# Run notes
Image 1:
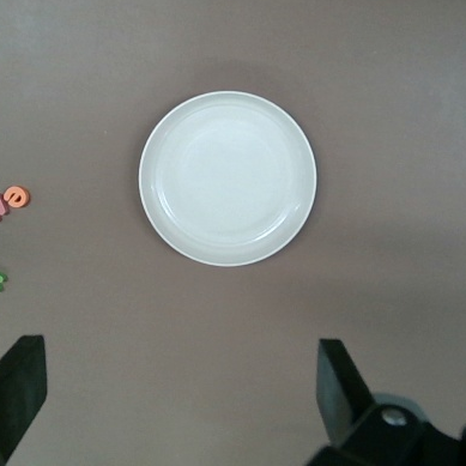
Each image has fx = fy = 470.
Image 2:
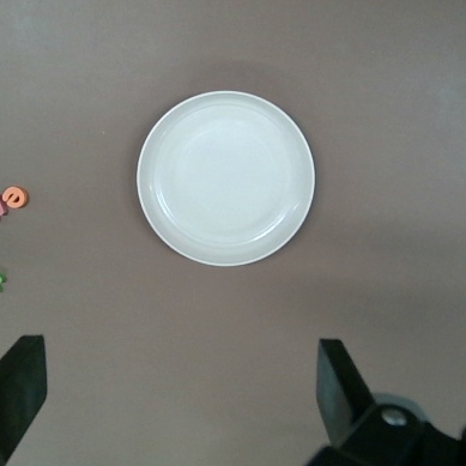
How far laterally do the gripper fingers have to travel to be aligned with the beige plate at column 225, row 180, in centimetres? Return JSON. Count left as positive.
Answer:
{"left_cm": -2.5}
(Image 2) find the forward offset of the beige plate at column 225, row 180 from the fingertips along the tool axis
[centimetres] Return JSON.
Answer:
{"value_cm": 38.0}
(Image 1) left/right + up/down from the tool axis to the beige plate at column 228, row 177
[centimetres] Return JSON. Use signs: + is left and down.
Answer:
{"left_cm": -2.8, "down_cm": -1.9}
